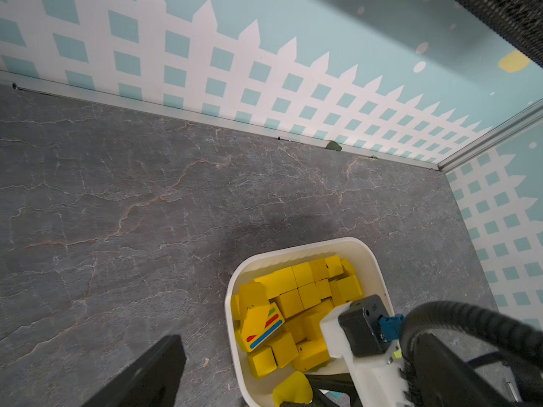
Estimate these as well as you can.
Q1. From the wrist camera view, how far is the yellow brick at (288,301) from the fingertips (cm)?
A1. 25.0 centimetres

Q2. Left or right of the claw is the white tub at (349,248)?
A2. right

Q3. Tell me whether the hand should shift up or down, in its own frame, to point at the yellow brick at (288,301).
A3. down

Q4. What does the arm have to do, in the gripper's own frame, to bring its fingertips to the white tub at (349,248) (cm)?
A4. right 8.5 centimetres, down 14.0 centimetres, forward 26.8 centimetres

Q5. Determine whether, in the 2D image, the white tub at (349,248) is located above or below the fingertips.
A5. above

